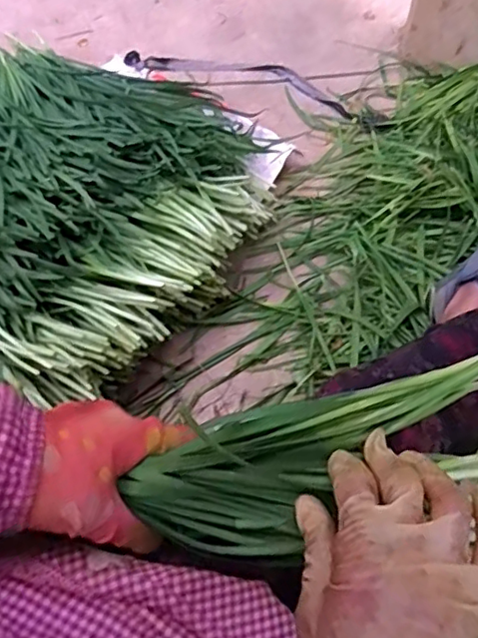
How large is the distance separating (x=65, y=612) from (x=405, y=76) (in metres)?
0.979

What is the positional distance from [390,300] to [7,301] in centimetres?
45.1

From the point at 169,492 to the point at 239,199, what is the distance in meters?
0.480

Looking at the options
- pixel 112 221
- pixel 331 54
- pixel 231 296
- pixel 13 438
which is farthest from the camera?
pixel 331 54

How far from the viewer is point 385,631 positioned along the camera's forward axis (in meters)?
0.274

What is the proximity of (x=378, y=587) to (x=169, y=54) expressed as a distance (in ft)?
3.275

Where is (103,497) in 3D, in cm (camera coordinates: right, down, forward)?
(-7.4, 9.8, 35.9)

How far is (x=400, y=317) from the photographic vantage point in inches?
29.11

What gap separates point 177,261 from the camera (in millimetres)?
730

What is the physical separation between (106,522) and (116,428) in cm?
5.1

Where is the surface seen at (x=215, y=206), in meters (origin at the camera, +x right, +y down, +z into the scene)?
(-0.030, -0.148, 0.752)

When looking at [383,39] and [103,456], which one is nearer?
[103,456]

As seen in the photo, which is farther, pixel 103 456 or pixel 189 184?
pixel 189 184

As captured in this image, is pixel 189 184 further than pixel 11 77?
No

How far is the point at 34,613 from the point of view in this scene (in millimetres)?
395

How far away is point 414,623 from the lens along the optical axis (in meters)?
0.275

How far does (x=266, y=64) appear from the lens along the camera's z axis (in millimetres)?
1027

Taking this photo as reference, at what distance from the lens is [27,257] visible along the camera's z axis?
66.0 centimetres

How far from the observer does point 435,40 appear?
97.1 cm

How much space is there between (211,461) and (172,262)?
1.316 feet

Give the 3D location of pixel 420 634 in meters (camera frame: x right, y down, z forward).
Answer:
(0.082, 0.138, 0.276)

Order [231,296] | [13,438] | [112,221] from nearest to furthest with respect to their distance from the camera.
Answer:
[13,438], [112,221], [231,296]

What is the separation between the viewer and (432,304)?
2.472ft
